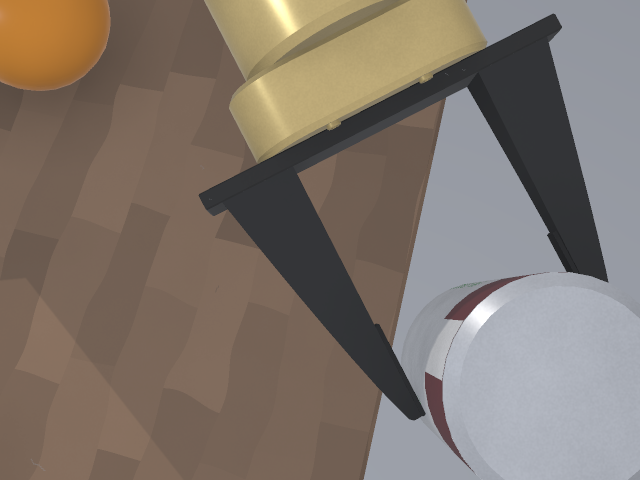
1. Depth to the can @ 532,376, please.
10.2 in, roughly.
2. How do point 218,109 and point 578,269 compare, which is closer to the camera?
Point 578,269, I think.
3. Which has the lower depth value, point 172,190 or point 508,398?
Point 508,398 is the nearer one.
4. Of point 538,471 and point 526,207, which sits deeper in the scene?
I'd go with point 526,207.
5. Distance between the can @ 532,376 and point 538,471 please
Best guess: 1.0 in.
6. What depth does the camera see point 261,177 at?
Point 261,177 sits about 12.2 in away.
